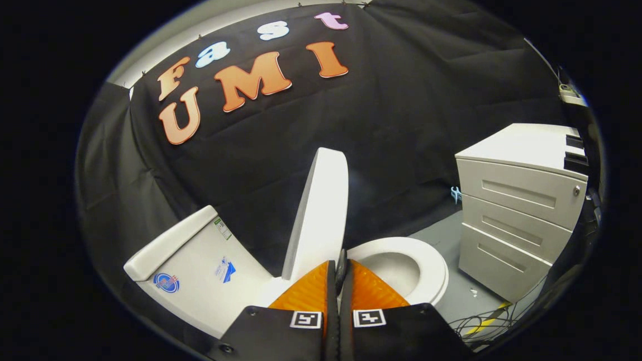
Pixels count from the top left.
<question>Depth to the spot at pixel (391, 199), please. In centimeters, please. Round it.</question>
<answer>It's 100 centimeters away.</answer>
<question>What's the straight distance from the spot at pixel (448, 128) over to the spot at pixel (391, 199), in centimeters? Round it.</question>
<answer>~67 centimeters</answer>
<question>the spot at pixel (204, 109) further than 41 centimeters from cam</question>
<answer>yes</answer>
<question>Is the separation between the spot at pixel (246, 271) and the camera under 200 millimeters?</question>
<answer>no</answer>
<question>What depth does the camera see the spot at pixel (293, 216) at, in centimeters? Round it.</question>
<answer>It's 99 centimeters away.</answer>
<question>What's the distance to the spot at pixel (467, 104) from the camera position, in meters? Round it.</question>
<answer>That's 0.88 meters.</answer>
